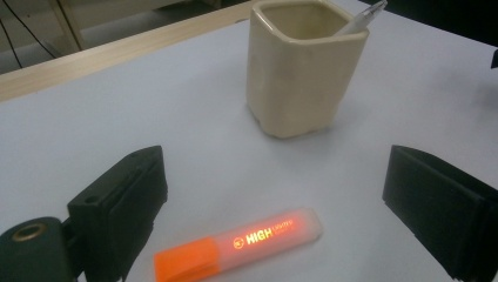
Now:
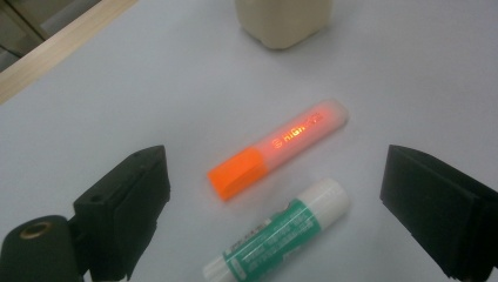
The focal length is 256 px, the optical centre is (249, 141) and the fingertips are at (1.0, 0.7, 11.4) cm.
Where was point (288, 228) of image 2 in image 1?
out of view
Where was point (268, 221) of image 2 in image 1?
out of view
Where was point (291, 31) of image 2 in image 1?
[291, 125]
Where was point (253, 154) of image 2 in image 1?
[209, 248]
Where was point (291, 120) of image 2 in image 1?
[262, 220]
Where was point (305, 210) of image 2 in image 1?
out of view
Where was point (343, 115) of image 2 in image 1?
[316, 230]
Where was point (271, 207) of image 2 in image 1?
out of view
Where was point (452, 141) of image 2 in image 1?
out of view
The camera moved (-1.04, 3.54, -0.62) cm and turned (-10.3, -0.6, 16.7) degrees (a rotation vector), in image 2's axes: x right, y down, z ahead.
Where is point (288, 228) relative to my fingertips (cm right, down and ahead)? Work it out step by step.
Same point in image 1: out of view, so can't triangulate
Depth by eye ≈ 14.9 cm
Right of the camera = (x - centre x) × depth / focal length = (288 - 249) × 14.9 / 256 = 2.3 cm
Down from the camera = (y - centre y) × depth / focal length = (228 - 141) × 14.9 / 256 = 5.1 cm
Offset = (right, down, depth) - fingertips = (2.3, 5.1, 14.9) - (1.0, 0.7, 11.4) = (1.3, 4.4, 3.5) cm
Between the fingers? no
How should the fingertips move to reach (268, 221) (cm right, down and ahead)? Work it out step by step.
Same point in image 1: out of view, so can't triangulate
Depth by eye ≈ 15.5 cm
Right of the camera = (x - centre x) × depth / focal length = (268 - 249) × 15.5 / 256 = 1.2 cm
Down from the camera = (y - centre y) × depth / focal length = (221 - 141) × 15.5 / 256 = 4.8 cm
Offset = (right, down, depth) - fingertips = (1.2, 4.8, 15.5) - (1.0, 0.7, 11.4) = (0.2, 4.1, 4.1) cm
Between the fingers? no
